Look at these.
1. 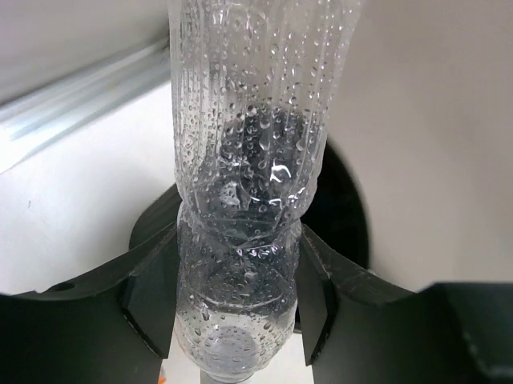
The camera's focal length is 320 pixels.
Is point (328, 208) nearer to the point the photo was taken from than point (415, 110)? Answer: Yes
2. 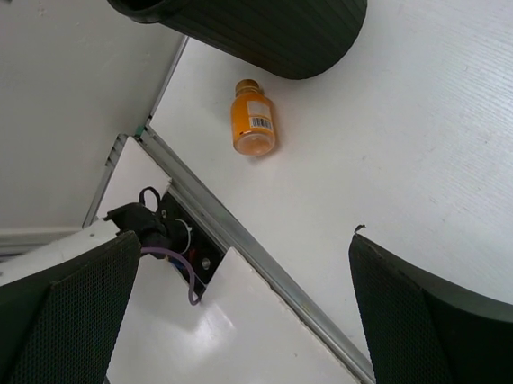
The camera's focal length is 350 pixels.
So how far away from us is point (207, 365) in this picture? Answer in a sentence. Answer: Its depth is about 0.609 meters.
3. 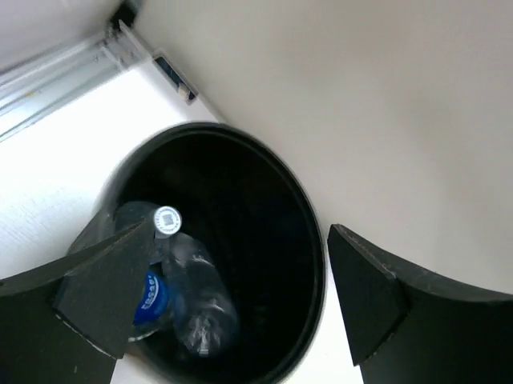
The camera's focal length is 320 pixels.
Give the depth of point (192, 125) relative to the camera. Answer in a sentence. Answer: Point (192, 125) sits about 0.280 meters away.
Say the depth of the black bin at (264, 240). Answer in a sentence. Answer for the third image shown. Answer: I'd estimate 0.393 meters.
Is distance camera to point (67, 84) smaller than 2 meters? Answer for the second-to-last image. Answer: Yes
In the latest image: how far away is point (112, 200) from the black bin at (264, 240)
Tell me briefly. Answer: Roughly 0.215 meters.
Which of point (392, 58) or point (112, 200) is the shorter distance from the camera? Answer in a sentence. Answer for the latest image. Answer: Point (112, 200) is closer to the camera.
